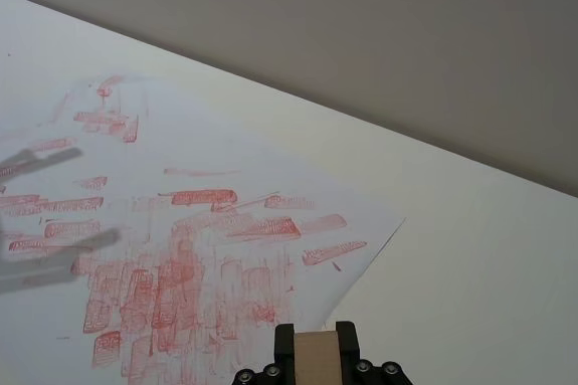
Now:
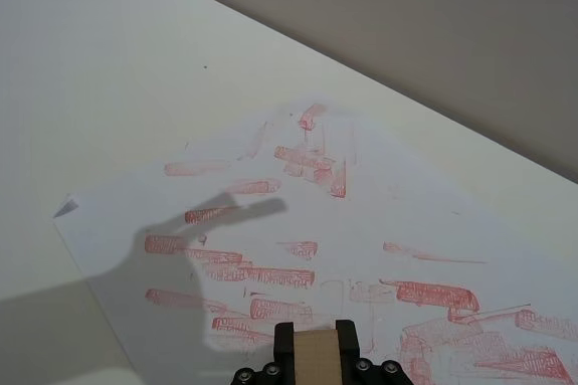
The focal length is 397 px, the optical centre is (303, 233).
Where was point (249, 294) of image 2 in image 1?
[44, 221]
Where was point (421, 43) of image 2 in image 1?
[193, 14]
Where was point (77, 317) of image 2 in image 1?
out of view
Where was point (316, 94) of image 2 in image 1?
[114, 68]
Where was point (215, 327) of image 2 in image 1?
[12, 248]
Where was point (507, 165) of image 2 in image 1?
[271, 101]
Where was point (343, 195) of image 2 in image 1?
[134, 140]
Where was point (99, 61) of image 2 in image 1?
out of view
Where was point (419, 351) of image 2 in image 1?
[186, 235]
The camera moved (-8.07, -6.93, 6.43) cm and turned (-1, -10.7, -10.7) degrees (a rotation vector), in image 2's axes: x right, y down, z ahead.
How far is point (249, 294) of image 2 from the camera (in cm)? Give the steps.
In image 1: (44, 221)
Lens distortion: small
Without the rotation = (44, 221) rotated by (1, 10.7, 10.7) degrees = (145, 179)
Shift in y = 179 − 294 = -115 px
Pixels from centre = 179 − 233 = -54 px
Depth = (focal length × move down − pixels from centre × move ahead) ÷ shift = (397 × (-6.93) − (-54) × 6.43) ÷ (-115) = (-2751.21 − (-347.22)) ÷ (-115) = -2403.99 ÷ (-115) = 20.9 cm
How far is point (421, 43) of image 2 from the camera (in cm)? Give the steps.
In image 1: (193, 14)
Lens distortion: small
Without the rotation = (193, 14) rotated by (1, 10.7, 10.7) degrees = (311, 1)
Shift in x = 311 − 421 = -110 px
Pixels from centre = 311 − 303 = 8 px
Depth = (focal length × move right − pixels from centre × move ahead) ÷ shift = (397 × (-8.07) − 8 × 6.43) ÷ (-110) = (-3203.79 − 51.44) ÷ (-110) = -3255.23 ÷ (-110) = 29.6 cm
